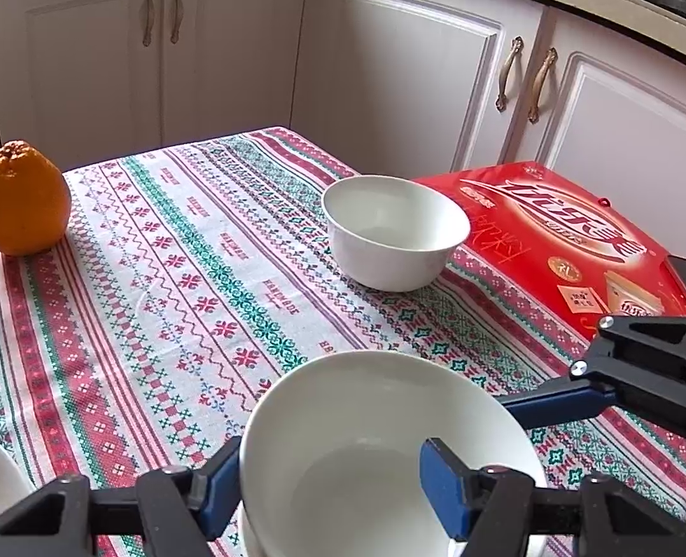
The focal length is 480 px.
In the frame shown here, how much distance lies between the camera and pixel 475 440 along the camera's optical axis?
6.73 inches

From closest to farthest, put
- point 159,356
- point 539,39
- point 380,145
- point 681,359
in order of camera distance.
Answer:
point 681,359, point 159,356, point 539,39, point 380,145

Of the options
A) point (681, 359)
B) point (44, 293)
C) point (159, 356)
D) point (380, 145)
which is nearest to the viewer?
point (681, 359)

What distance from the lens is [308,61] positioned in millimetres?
1134

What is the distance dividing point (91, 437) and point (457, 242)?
0.260 meters

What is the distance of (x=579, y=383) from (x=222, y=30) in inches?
42.72

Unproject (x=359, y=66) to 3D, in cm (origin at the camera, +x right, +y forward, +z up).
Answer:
(3.7, 101.6, 49.0)

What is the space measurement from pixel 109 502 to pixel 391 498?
0.112 m

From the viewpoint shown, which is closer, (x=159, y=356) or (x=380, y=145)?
(x=159, y=356)

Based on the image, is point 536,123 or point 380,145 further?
point 380,145

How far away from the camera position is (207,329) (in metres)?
0.297

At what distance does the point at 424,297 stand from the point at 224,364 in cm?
15.8

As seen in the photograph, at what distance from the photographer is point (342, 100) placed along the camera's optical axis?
1101 mm

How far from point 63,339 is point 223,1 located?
94.6cm

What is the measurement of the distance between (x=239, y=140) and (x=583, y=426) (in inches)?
18.41

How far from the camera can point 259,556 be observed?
0.387 feet

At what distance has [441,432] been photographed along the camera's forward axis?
0.582ft

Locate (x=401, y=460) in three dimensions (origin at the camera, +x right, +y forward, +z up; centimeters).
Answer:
(2.3, 17.5, -7.1)

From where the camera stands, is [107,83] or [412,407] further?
[107,83]

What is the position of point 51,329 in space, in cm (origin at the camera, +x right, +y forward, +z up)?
(-19.4, 27.2, -2.9)

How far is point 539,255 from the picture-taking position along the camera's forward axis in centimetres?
45.9

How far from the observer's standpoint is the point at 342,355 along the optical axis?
17.4 cm

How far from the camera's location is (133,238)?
36.3cm
